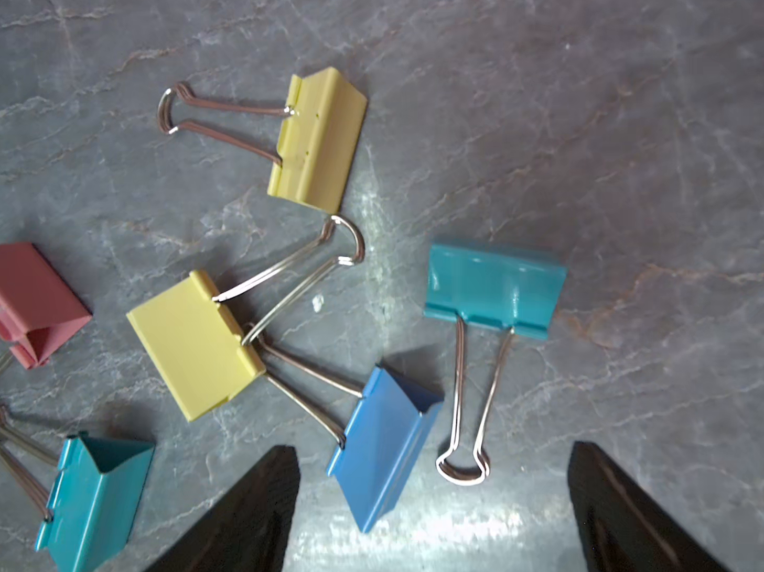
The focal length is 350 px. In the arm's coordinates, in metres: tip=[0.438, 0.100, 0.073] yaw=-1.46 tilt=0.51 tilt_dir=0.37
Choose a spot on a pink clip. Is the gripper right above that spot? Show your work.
Pink clip: at (41, 314)
Where the gripper would land: (449, 396)
Gap right in the image: about -0.188 m
Gap up in the image: about 0.031 m
Image right, in the arm's axes = (cos(yaw), sin(yaw)) = (cos(-1.46), sin(-1.46)) = (0.111, -0.994)
Image up, in the arm's axes = (-sin(yaw), cos(yaw)) = (0.994, 0.111)
Move = gap right * image right + gap up * image up = -0.188 * (0.111, -0.994) + 0.031 * (0.994, 0.111) = (0.010, 0.190) m
New position = tip + move = (0.438, 0.100) + (0.010, 0.190) = (0.448, 0.290) m
Length of the move = sqrt(0.010^2 + 0.190^2) = 0.190 m
Lined up (within 0.02 m)? 0.190 >= 0.02, so no
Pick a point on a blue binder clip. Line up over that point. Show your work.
Blue binder clip: at (492, 286)
Where the gripper would land: (449, 396)
Gap right in the image: about 0.017 m
Gap up in the image: about 0.045 m
Image right, in the arm's axes = (cos(yaw), sin(yaw)) = (cos(-1.46), sin(-1.46)) = (0.111, -0.994)
Image up, in the arm's axes = (-sin(yaw), cos(yaw)) = (0.994, 0.111)
Move = gap right * image right + gap up * image up = 0.017 * (0.111, -0.994) + 0.045 * (0.994, 0.111) = (0.047, -0.012) m
New position = tip + move = (0.438, 0.100) + (0.047, -0.012) = (0.485, 0.088) m
Length of the move = sqrt(0.047^2 + (-0.012)^2) = 0.049 m
Already lined up (within 0.02 m)? 0.049 >= 0.02, so no
